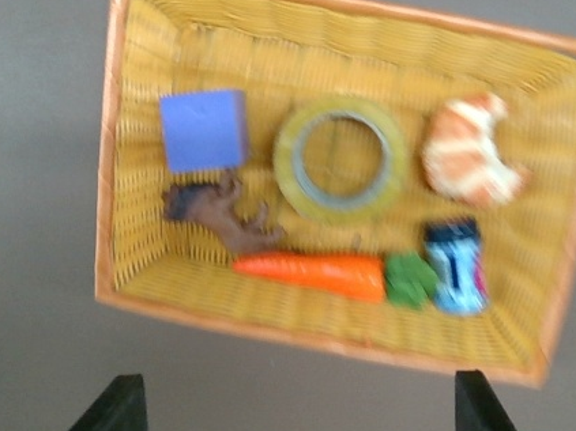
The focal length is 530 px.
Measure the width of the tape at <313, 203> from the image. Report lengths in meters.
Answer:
Roughly 0.112m.
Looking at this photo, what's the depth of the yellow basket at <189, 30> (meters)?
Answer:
Estimated at 0.450m.
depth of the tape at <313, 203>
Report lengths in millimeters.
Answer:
452mm.
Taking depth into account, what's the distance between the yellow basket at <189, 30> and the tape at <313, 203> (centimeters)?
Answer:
Somewhere around 18.2cm.
